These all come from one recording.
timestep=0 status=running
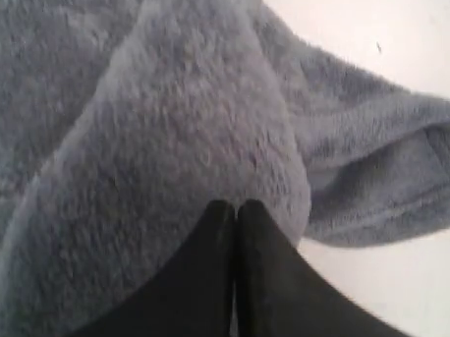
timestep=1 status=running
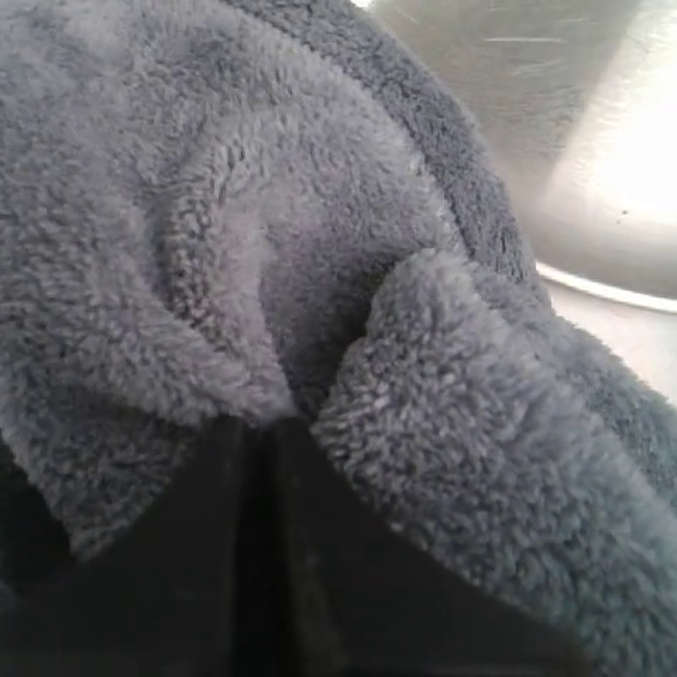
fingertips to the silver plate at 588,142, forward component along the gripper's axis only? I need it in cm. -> 8.0 centimeters
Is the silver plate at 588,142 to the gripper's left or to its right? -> right
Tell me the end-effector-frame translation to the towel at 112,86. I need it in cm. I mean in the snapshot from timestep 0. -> 3.4 centimeters to the left, 3.6 centimeters up, 3.3 centimeters forward
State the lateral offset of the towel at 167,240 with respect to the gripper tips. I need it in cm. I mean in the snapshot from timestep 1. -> 1.6 centimeters to the left
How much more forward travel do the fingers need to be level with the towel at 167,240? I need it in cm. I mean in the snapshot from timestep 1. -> 2.0 centimeters
